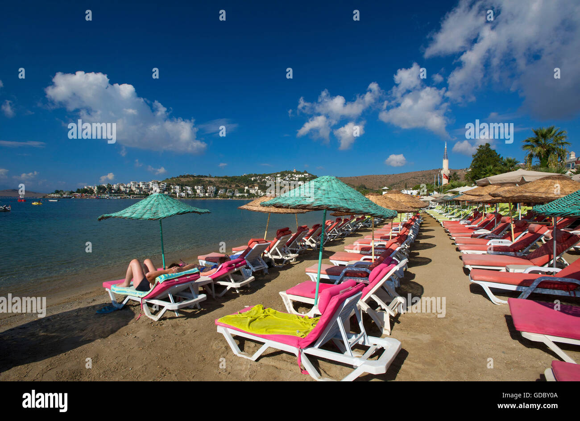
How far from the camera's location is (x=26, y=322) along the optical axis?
4766 mm

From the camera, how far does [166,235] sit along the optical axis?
20625mm

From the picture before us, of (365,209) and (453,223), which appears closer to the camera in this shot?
(365,209)

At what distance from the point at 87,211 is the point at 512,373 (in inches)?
2564

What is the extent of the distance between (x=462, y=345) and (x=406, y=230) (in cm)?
598

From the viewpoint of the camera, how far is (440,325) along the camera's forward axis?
3.79 meters

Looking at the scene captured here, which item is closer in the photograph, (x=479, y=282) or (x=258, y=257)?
(x=479, y=282)

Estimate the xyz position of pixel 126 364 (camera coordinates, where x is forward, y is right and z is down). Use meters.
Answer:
(3.12, -1.91, 1.79)

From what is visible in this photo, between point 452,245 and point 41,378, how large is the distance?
11.6m

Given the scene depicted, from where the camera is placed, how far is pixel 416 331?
3.63 meters

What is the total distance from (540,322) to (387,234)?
8493 mm

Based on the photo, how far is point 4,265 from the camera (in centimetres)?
1070

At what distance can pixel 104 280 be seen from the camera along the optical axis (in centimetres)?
840

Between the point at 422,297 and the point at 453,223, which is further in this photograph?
the point at 453,223

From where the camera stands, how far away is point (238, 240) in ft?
58.3

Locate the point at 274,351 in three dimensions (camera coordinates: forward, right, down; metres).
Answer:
(3.29, -0.19, 1.73)

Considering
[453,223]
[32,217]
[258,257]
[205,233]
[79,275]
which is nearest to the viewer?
[258,257]

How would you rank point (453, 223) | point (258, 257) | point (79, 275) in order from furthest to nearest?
point (453, 223) > point (79, 275) > point (258, 257)

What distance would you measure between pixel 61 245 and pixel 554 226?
2097 centimetres

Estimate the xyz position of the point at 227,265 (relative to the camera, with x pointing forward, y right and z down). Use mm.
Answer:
(5586, -1299, 1141)

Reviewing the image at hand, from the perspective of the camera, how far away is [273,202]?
3.91 meters

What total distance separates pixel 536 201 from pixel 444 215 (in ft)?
68.6

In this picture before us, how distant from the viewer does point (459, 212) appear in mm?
23859
